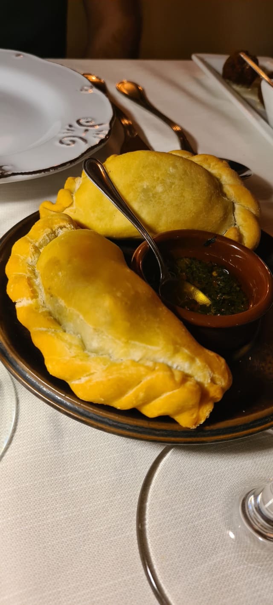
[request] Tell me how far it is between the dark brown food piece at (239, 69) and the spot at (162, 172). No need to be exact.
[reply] My estimate is 0.30 m.
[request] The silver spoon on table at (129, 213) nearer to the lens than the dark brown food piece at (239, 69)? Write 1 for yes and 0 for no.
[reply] 1
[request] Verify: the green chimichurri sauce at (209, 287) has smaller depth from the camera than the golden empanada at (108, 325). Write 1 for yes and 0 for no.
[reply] 0
